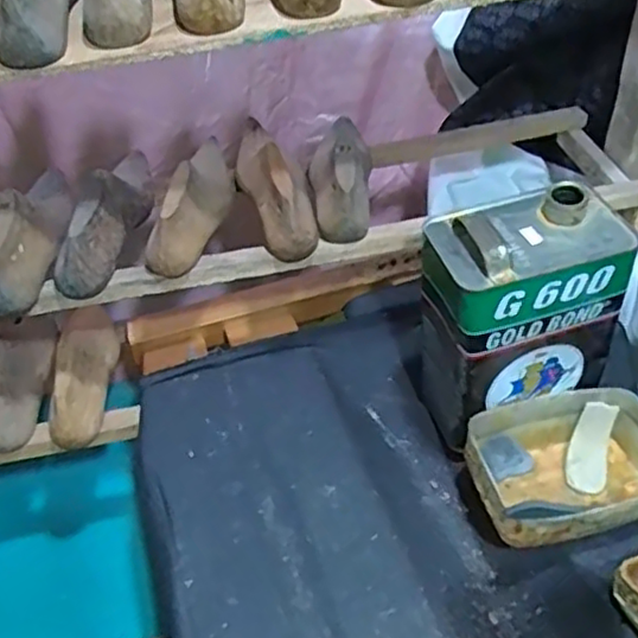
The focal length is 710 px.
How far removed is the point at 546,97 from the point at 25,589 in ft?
3.299

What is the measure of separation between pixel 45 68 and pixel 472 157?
668 mm

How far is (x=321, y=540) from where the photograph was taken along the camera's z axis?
688 mm

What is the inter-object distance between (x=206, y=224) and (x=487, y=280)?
29.9 cm

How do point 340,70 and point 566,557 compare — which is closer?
point 566,557

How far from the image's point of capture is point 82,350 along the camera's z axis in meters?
0.856

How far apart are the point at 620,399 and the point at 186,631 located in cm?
46.9

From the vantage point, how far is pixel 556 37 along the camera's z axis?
3.114 ft

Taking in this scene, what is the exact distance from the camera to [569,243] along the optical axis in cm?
62.9

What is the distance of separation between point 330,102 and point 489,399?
2.276 ft

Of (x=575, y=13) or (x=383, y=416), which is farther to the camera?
(x=575, y=13)

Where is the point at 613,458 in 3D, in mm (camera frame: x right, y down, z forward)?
(295, 139, 726)

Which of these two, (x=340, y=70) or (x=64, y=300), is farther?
(x=340, y=70)

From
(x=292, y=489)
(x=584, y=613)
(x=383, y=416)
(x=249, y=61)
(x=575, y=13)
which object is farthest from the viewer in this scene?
(x=249, y=61)

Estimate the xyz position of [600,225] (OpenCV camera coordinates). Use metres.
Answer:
(0.249, -0.083, 0.631)

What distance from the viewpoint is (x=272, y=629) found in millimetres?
630

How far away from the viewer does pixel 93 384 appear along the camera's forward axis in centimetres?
82.4

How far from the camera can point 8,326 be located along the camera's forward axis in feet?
3.030

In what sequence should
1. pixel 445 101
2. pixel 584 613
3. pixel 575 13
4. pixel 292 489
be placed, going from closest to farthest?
pixel 584 613 → pixel 292 489 → pixel 575 13 → pixel 445 101

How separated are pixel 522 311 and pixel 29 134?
0.732 meters

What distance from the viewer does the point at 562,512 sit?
0.615 meters

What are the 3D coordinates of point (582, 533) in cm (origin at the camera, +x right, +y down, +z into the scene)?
(23.5, 19.0, 64.7)

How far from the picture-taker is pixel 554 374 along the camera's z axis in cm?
70.2
